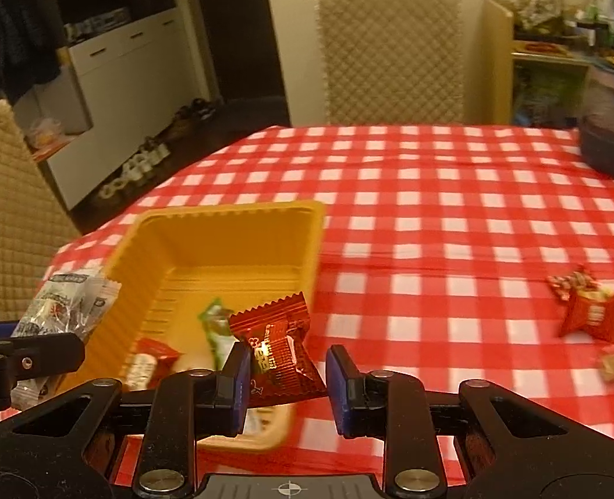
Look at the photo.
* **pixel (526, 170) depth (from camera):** 56.8 cm
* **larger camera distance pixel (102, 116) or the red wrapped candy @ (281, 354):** Pixel (102, 116)
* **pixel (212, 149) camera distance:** 270.6 cm
